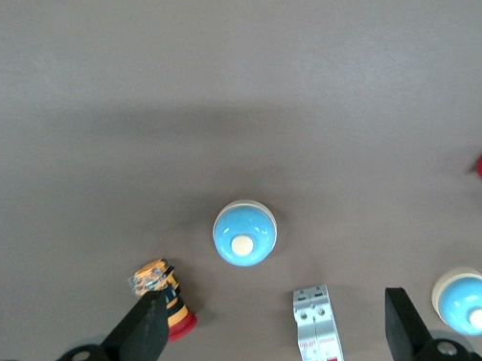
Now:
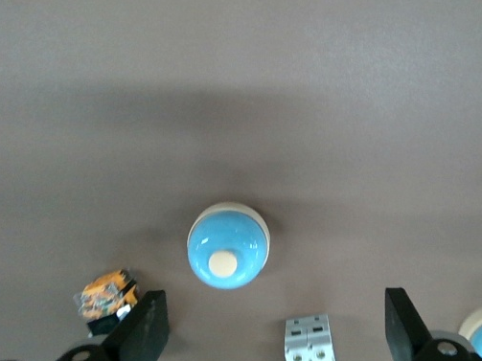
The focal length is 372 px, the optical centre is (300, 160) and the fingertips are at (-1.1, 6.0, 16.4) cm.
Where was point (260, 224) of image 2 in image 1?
[268, 215]
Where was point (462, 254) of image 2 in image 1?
[429, 229]
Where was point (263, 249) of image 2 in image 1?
[272, 234]
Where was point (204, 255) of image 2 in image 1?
[227, 241]
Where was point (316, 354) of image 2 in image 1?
[318, 312]
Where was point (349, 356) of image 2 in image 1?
[346, 317]
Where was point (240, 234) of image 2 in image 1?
[254, 222]
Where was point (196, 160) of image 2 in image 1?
[215, 168]
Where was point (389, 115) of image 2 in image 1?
[363, 123]
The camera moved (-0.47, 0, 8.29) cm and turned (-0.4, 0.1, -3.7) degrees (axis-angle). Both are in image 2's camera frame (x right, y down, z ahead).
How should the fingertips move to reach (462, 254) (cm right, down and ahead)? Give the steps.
In image 1: (429, 229)
Lens distortion: small
Without the rotation = (429, 229) rotated by (0.4, -0.1, 3.7) degrees = (423, 234)
Parallax in x = 423 - 462 = -39 px
Pixels from centre = 423 - 300 = 123 px
Depth = (focal length × move right - pixels from centre × move ahead) / parallax = (372 × (-0.47) - 123 × 8.29) / (-39) = (-174.84 - 1019.67) / (-39) = -1194.51 / (-39) = 30.6 cm
Right of the camera = (x - centre x) × depth / focal length = (462 - 300) × 30.6 / 372 = 13.3 cm
Down from the camera = (y - centre y) × depth / focal length = (254 - 160) × 30.6 / 372 = 7.7 cm
Offset = (right, down, depth) - fingertips = (13.3, 7.7, 30.6) - (-1.1, 6.0, 16.4) = (14.4, 1.7, 14.2) cm
Between the fingers? no
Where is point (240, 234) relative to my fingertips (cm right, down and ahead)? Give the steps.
In image 1: (254, 222)
Lens distortion: small
Without the rotation = (254, 222) rotated by (0.4, -0.1, 3.7) degrees = (250, 216)
Parallax in y = 216 - 234 = -18 px
Pixels from centre = 216 - 160 = 56 px
Depth = (focal length × move down - pixels from centre × move ahead) / parallax = (372 × 0 - 56 × 8.29) / (-18) = (0 - 464.24) / (-18) = -464.24 / (-18) = 25.8 cm
Right of the camera = (x - centre x) × depth / focal length = (240 - 300) × 25.8 / 372 = -4.2 cm
Down from the camera = (y - centre y) × depth / focal length = (234 - 160) × 25.8 / 372 = 5.1 cm
Offset = (right, down, depth) - fingertips = (-4.2, 5.1, 25.8) - (-1.1, 6.0, 16.4) = (-3.1, -0.9, 9.4) cm
Between the fingers? no
